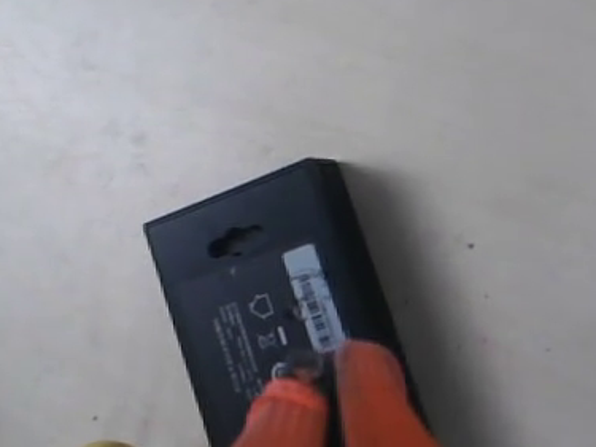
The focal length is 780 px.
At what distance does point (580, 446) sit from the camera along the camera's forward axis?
0.20 meters

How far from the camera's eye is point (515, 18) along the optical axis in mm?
199

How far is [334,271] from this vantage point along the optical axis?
7.69 inches

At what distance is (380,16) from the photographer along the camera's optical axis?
0.21 m

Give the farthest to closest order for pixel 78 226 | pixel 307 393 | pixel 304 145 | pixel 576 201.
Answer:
pixel 78 226, pixel 304 145, pixel 576 201, pixel 307 393

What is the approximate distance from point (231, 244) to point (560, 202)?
0.09 meters

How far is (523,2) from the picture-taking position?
0.650 ft

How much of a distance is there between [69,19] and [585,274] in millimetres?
173

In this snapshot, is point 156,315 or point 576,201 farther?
point 156,315

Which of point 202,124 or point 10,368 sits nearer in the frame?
point 202,124

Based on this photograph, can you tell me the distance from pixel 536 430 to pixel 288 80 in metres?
0.12

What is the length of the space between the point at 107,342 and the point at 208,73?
8.9cm

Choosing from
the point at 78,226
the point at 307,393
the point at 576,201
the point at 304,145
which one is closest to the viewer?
the point at 307,393

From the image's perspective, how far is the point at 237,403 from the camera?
205 millimetres

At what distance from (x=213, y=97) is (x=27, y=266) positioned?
8.4cm

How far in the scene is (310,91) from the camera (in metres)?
0.22

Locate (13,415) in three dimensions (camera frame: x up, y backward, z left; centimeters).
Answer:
(-6.2, -26.2, 9.1)

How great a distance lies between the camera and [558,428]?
0.20 meters

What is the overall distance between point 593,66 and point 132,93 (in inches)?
5.29

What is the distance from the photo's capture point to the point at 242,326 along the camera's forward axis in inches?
8.04

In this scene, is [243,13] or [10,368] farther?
[10,368]

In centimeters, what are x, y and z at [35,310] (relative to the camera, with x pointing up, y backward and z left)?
(-2.8, -25.8, 8.3)

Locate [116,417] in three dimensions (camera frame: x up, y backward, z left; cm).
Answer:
(-5.9, -24.7, 5.5)
